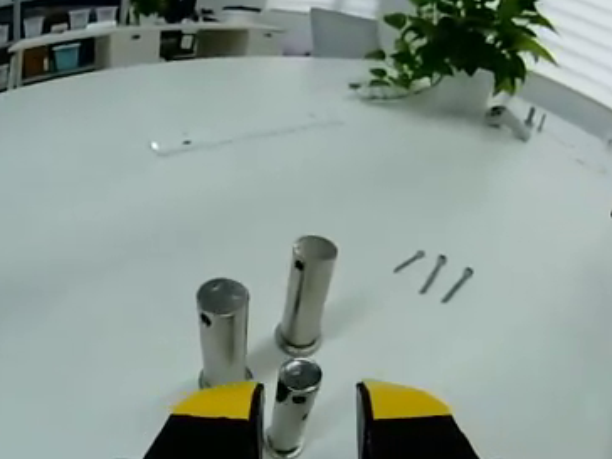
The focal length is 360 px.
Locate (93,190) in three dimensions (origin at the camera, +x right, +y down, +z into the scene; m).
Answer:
(-0.194, -0.035, 0.283)

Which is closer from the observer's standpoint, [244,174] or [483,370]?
[483,370]

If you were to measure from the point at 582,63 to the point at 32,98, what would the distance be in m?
2.598

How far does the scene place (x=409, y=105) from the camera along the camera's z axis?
74.9cm

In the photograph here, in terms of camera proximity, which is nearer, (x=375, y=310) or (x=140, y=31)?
(x=375, y=310)

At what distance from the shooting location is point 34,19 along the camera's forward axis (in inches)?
113.35

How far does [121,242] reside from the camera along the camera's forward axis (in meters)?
0.234

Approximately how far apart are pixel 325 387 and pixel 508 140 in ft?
2.417

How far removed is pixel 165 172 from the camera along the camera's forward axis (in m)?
0.328

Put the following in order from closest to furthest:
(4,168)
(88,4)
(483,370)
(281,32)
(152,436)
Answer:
1. (152,436)
2. (483,370)
3. (4,168)
4. (281,32)
5. (88,4)

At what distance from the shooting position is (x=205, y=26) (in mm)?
2605

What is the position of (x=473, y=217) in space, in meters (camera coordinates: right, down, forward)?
(0.175, -0.012, 0.344)

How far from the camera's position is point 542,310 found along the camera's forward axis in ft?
0.776

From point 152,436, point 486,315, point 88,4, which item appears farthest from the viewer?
point 88,4

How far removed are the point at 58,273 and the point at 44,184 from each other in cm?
14.4

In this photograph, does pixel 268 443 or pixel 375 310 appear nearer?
pixel 268 443

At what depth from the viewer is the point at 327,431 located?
148mm

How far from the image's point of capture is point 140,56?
223.0cm

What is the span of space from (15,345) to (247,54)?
3101mm

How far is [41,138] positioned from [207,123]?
23.5cm

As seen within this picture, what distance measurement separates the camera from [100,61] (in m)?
2.546

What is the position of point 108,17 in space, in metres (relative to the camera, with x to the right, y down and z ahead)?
(-2.567, -2.760, 3.517)

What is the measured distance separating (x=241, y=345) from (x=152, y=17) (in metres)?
3.351
